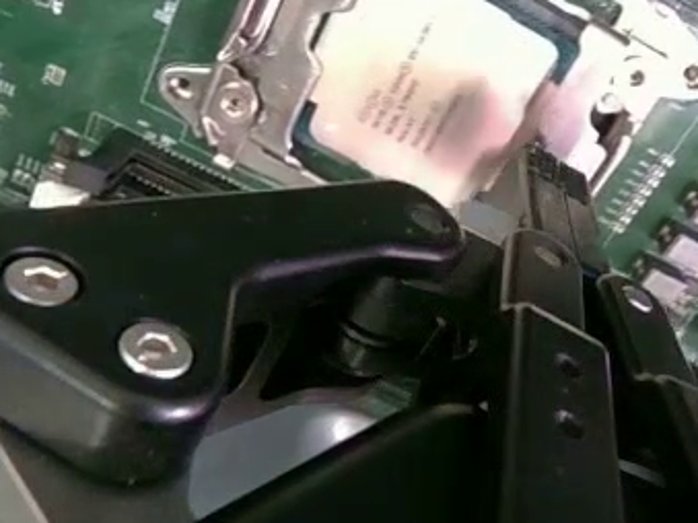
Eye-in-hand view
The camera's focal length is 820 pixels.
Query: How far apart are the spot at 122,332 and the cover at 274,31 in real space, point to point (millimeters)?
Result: Roughly 105 mm.
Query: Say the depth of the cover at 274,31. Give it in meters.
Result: Roughly 0.167 m.
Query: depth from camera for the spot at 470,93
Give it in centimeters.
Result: About 16.3 cm.
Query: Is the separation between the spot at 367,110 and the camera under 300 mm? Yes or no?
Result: yes
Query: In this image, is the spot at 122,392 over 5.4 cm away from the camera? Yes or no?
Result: yes
